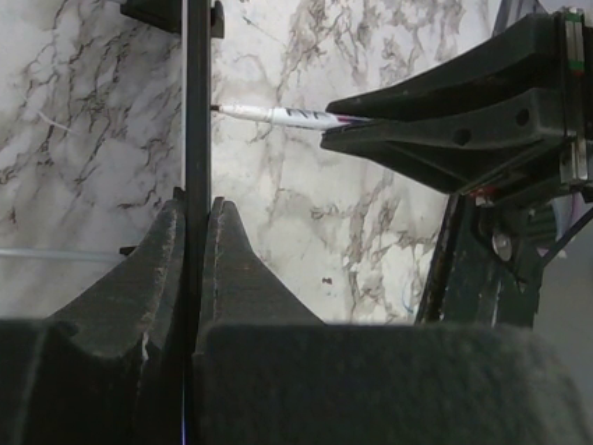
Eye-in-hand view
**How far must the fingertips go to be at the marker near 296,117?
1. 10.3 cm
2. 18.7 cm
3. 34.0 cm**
2. 18.7 cm

